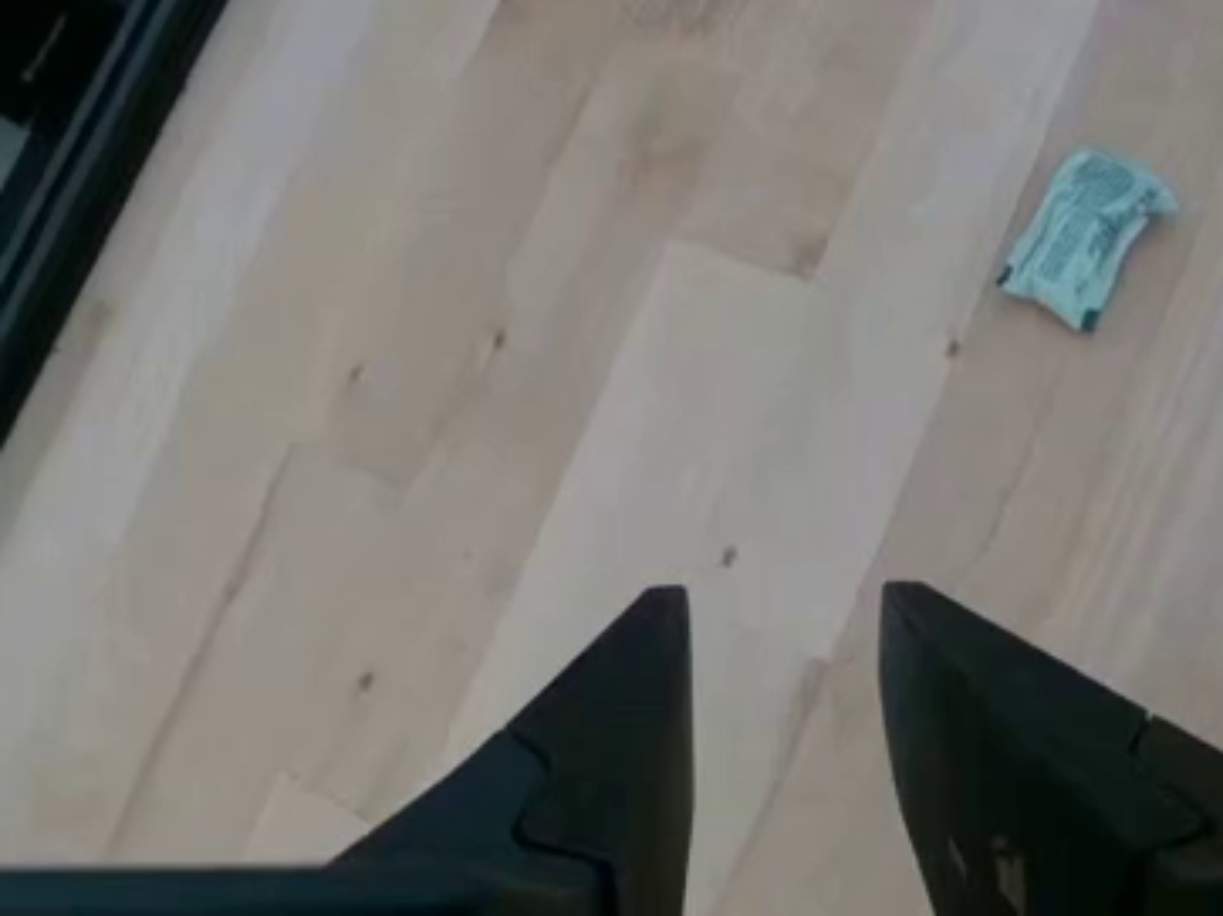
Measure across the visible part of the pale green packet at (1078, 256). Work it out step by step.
Physical size ≈ 4.6 cm
Edge pixels: (1049, 308), (1131, 164)
Apparent size = √((1131 - 1049)² + (308 - 164)²) = 166 px
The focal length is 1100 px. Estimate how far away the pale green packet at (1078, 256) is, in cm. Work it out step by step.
Distance from the camera = focal length × physical size / apparent size = 1100 × 4.6 / 166 = 30.5 cm
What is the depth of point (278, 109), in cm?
39.1
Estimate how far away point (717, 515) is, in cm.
31.0
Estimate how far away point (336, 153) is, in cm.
37.8
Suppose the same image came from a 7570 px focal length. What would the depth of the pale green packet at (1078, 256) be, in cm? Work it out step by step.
Distance from the camera = focal length × physical size / apparent size = 7570 × 4.6 / 166 = 209.8 cm
